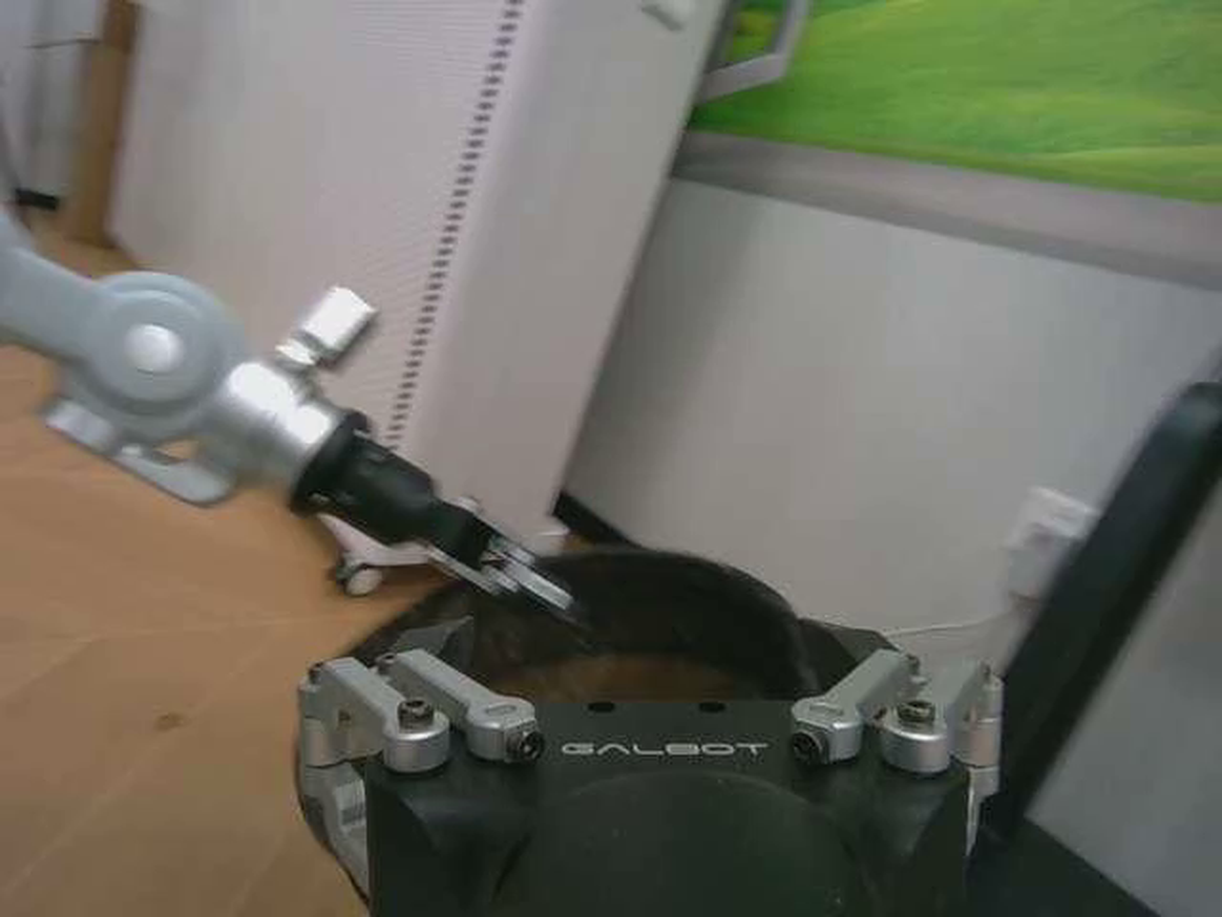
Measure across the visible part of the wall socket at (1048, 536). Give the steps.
Real span: about 13.2 cm
Opposite edges: (1020, 598), (1067, 496)
Apparent span = sqrt((1067 - 1020)^2 + (598 - 496)^2) = 112 px
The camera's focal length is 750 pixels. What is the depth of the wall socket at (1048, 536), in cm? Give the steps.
Distance = focal length * real span / apparent span = 750 * 13.2 / 112 = 88.4 cm
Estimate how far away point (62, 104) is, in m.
2.397
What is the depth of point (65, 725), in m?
0.651
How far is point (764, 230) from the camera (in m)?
1.199
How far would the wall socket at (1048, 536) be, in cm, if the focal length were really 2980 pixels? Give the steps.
Distance = focal length * real span / apparent span = 2980 * 13.2 / 112 = 351.2 cm
